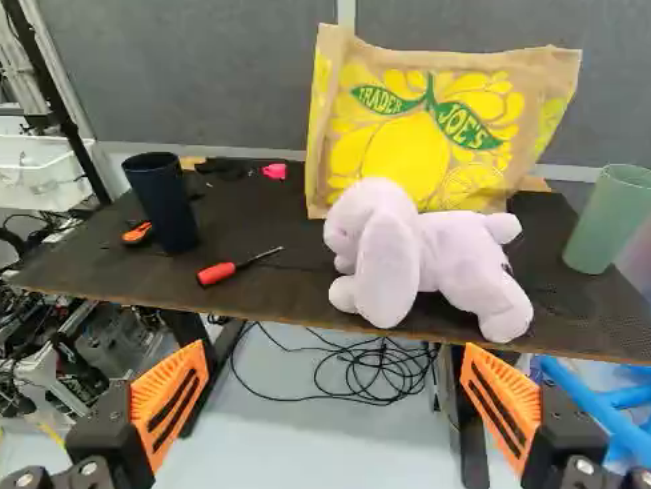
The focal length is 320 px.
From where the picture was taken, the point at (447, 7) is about 28.5 in away.
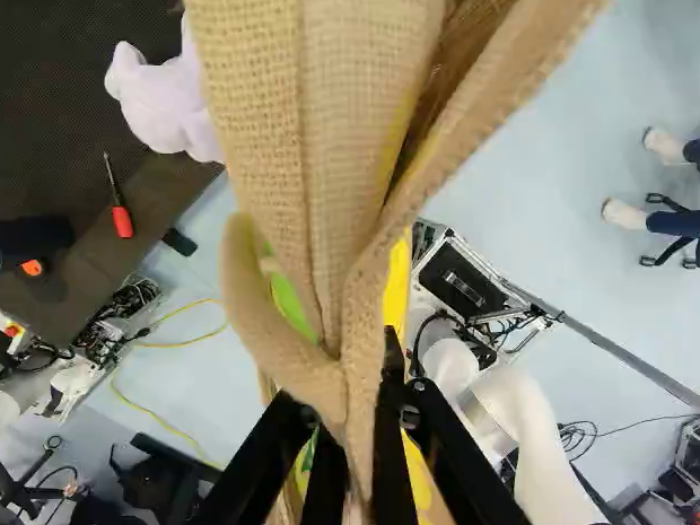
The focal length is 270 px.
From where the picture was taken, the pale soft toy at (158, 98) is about 14.6 in away.
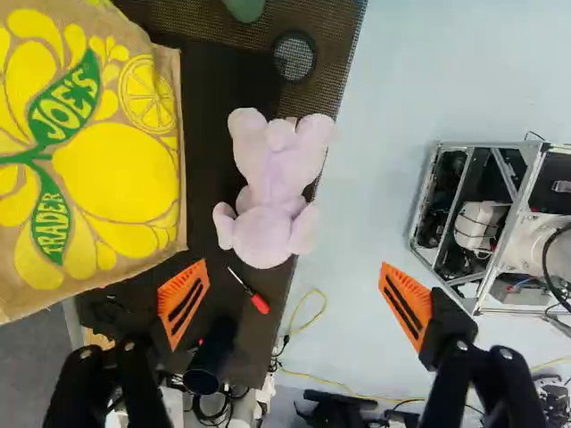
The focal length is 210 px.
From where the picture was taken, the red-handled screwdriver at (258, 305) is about 22.8 in away.
